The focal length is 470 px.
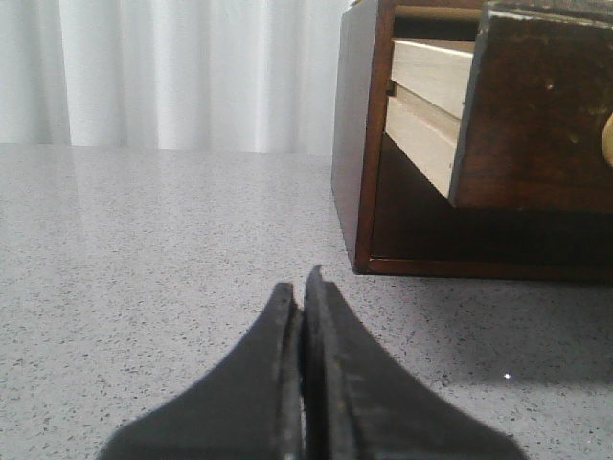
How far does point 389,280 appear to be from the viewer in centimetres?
36.6

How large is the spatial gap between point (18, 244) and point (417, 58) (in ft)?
1.160

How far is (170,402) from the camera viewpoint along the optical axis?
0.061 metres

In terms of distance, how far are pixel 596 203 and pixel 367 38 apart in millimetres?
206

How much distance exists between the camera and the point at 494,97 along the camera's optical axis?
18.3 centimetres

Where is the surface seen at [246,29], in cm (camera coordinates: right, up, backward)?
(-9.0, 26.7, -70.2)

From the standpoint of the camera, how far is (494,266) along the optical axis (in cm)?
37.1

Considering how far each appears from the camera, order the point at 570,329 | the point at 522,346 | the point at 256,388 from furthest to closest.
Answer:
the point at 570,329 → the point at 522,346 → the point at 256,388

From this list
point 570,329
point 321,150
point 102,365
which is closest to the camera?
point 102,365

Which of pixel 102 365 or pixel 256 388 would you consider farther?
pixel 102 365

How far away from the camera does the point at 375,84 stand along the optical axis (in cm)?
32.8

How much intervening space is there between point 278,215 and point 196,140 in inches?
12.81

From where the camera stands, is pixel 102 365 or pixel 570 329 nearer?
pixel 102 365

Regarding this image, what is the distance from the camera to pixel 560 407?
24.3cm

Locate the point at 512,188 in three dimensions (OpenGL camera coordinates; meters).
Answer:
(0.085, 0.008, -0.195)

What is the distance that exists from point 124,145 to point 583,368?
0.694 metres

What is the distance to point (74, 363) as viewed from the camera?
0.844 ft

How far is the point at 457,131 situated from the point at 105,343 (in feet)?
0.738

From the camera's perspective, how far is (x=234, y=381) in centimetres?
6.8

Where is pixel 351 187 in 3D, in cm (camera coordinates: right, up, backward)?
(3.7, 1.8, -40.1)

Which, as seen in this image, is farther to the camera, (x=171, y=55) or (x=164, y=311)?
(x=171, y=55)

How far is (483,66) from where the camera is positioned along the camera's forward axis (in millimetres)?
178

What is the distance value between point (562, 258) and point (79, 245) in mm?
395
